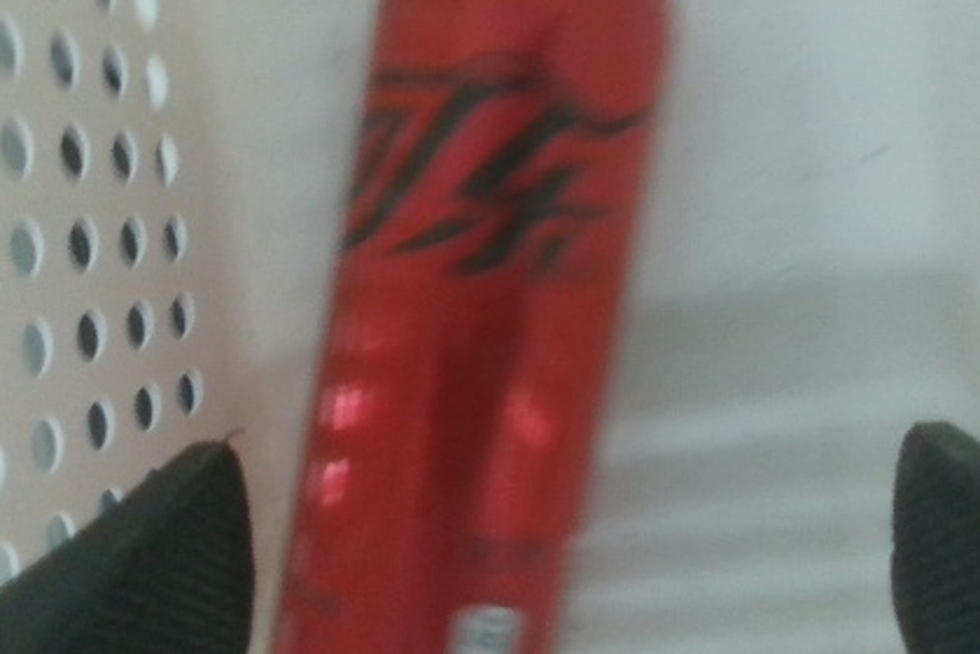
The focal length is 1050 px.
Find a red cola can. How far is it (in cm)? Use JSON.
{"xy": [516, 75], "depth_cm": 17.3}
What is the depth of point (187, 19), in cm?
22.6
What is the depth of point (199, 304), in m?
0.217
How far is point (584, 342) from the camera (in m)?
0.184
